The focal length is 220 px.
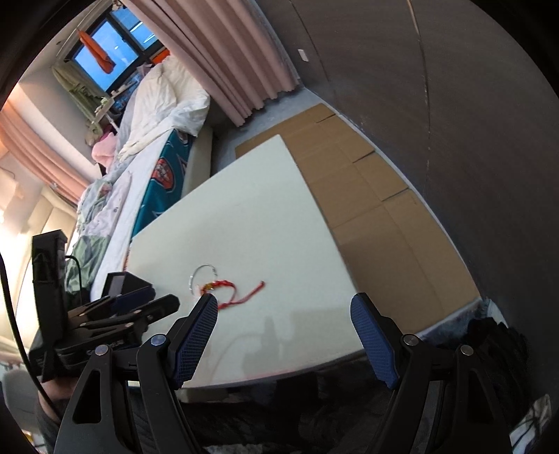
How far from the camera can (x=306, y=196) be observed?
26.3 cm

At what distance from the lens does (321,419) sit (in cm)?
35.1

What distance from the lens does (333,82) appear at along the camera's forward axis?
0.86m

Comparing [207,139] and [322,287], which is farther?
[207,139]

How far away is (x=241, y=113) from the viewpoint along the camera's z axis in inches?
54.46

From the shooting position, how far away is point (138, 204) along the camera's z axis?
1.896ft

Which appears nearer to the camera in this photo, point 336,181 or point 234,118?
point 336,181

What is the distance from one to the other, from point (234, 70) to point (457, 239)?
163.0 cm

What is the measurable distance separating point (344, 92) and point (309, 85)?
0.69 meters

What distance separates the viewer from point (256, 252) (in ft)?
0.85

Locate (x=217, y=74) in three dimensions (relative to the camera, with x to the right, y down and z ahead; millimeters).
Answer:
(-451, -1147, 1111)

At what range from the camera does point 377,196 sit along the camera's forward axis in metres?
0.73

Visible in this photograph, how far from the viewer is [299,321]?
193 mm

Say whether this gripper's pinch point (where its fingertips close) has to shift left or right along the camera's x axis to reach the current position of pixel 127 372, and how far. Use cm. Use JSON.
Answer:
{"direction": "left", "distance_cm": 6.2}

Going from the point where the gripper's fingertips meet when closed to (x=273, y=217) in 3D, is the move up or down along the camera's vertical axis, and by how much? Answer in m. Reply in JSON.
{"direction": "up", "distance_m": 0.066}

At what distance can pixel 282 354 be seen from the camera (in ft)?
0.60

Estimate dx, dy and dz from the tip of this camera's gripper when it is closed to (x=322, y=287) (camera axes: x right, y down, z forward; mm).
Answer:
(37, 8, 70)

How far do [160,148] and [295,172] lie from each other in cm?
84.4

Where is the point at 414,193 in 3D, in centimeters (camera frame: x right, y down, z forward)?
(47.9, -17.1, 66.2)

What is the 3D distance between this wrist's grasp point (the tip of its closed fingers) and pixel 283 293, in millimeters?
89

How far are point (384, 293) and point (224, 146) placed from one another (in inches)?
57.14

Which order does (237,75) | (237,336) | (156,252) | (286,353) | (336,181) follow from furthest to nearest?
(237,75) > (336,181) > (156,252) > (237,336) > (286,353)

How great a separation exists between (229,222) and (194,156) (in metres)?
0.92

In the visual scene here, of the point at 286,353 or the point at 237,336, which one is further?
the point at 237,336

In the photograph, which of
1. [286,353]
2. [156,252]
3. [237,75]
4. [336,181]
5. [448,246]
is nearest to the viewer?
[286,353]

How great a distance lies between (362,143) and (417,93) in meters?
0.54

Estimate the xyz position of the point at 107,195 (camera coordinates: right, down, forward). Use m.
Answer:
(-1.054, -0.273, 0.952)
